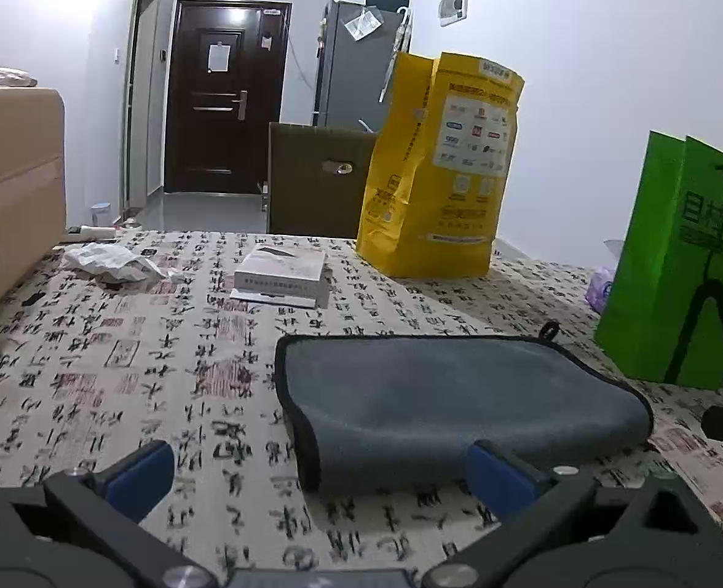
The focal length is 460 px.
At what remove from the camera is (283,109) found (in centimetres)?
428.9

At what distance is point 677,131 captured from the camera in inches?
33.81

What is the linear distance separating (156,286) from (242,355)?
177mm

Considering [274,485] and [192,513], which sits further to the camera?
[274,485]

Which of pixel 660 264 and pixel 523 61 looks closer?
pixel 660 264

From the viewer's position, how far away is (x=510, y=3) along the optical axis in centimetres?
154.0

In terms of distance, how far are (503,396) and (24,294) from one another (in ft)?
1.62

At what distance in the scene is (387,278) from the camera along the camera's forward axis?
1.984ft

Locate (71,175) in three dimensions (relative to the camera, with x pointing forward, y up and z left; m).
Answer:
(2.308, 0.757, 1.724)

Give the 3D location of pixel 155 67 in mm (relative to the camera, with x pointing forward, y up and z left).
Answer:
(3621, 2166, 1858)

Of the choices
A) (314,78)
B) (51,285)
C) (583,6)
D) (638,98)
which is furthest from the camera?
(314,78)

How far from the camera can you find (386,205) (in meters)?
0.62

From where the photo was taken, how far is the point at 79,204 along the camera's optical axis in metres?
2.39

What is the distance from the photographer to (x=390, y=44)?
2819 millimetres

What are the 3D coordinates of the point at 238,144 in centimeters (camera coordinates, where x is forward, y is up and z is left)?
(433.3, 151.5, 120.0)

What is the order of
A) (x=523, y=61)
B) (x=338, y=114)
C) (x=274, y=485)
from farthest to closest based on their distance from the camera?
(x=338, y=114)
(x=523, y=61)
(x=274, y=485)

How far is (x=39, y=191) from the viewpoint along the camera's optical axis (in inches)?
17.76

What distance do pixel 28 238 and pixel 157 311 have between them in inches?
7.89

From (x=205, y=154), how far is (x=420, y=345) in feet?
14.62

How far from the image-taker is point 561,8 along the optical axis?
4.064 feet

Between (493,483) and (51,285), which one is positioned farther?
(51,285)

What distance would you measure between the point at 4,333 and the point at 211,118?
4.40 metres

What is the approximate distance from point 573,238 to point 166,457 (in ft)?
4.53
